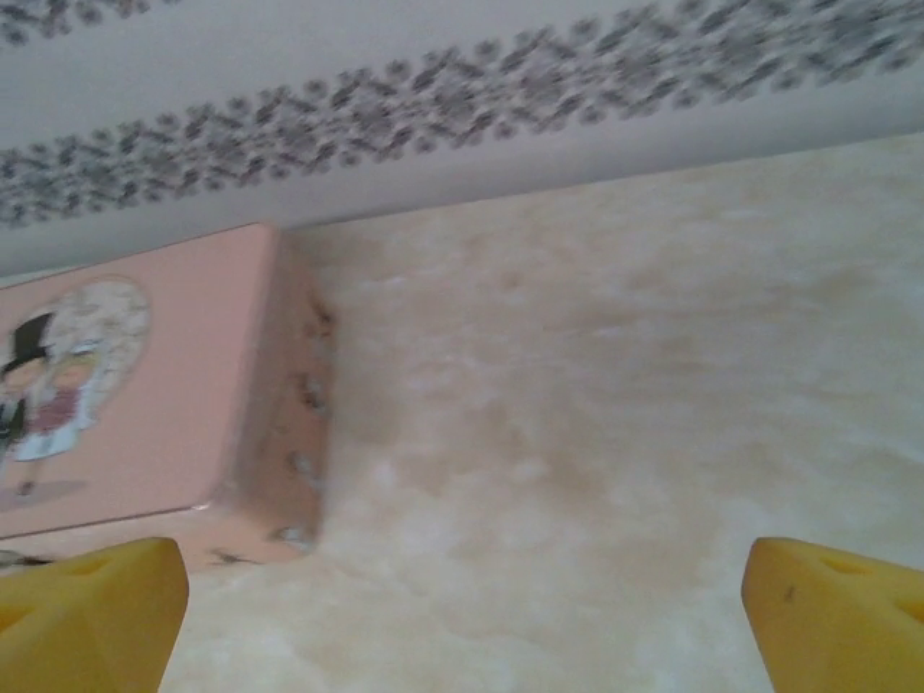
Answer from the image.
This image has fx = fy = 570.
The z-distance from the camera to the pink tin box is twenty-seven centimetres.
